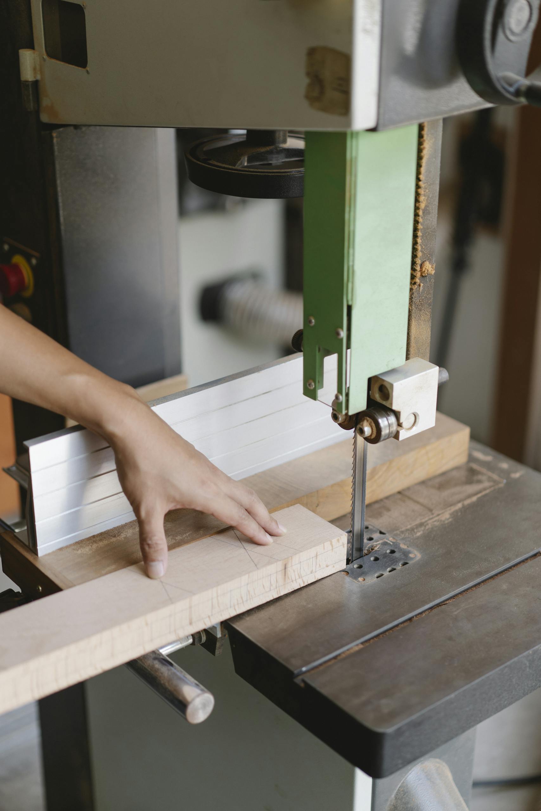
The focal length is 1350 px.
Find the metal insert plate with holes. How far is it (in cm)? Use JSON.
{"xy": [380, 556], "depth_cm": 135.2}
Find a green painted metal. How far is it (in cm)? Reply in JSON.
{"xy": [356, 254], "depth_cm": 115.7}
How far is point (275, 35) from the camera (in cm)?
112.0
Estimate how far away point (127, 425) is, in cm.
123.5
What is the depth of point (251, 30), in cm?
113.8
